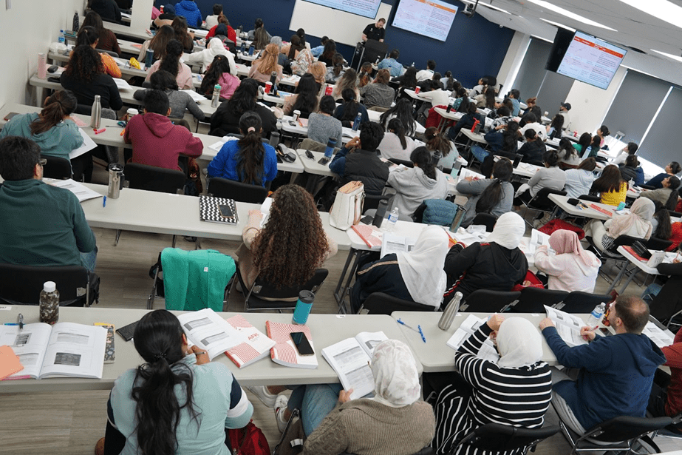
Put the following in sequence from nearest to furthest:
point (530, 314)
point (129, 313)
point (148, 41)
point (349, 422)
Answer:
point (349, 422), point (129, 313), point (530, 314), point (148, 41)

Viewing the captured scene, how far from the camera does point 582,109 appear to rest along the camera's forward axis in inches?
633

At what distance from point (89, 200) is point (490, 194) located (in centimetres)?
379

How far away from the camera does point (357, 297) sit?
363 cm

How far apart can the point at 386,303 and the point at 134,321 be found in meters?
1.52

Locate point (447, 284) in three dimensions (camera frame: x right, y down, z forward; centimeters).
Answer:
(86, 46, 394)

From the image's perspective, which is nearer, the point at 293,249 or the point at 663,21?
the point at 293,249

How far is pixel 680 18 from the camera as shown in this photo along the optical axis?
441 centimetres

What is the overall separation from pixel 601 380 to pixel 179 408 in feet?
8.20

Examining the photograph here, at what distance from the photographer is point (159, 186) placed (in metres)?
3.90

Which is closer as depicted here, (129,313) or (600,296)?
(129,313)

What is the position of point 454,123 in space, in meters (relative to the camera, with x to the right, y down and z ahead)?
(2.44, -2.22, 10.44)

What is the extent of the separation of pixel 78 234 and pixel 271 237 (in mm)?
1080

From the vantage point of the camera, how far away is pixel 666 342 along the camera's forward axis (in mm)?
3760

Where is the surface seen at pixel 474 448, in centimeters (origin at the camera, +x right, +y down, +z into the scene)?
(74, 124, 271)

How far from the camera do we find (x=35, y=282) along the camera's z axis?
2.40 m

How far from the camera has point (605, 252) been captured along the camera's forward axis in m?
6.11

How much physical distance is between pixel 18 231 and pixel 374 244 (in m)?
2.32

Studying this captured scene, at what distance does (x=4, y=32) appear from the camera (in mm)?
4489

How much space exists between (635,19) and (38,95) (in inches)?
271

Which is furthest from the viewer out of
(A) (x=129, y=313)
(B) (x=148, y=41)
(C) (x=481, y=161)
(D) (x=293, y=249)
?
(C) (x=481, y=161)

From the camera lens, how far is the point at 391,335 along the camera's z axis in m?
2.87

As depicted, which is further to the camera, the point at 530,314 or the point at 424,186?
the point at 424,186
